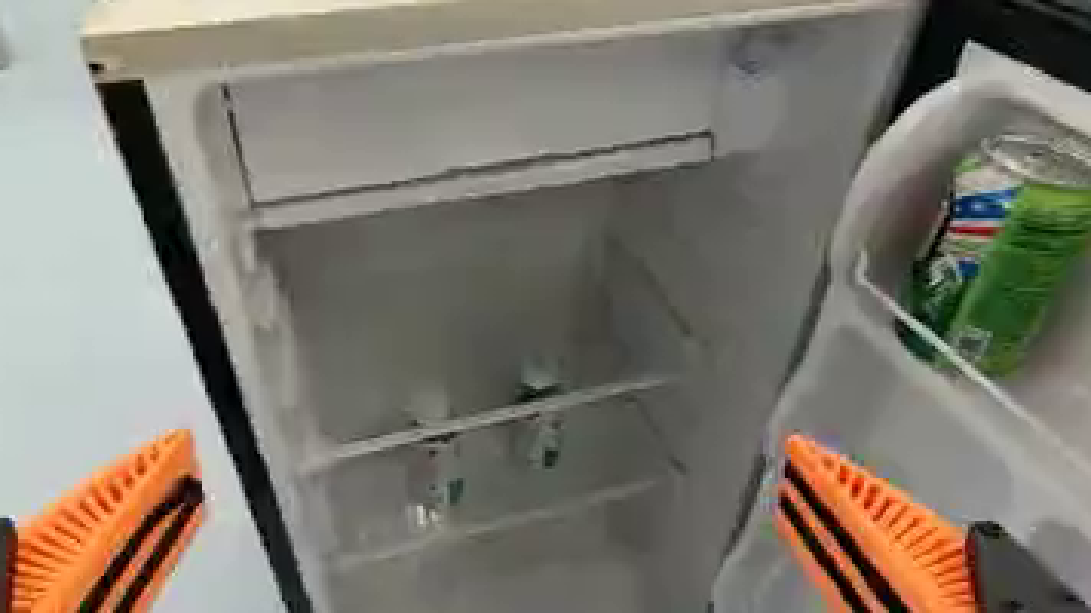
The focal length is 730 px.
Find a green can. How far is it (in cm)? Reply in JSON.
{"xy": [1018, 225], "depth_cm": 33.2}
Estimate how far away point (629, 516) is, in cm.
92.2
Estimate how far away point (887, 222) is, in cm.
40.7
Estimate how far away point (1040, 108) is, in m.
0.355
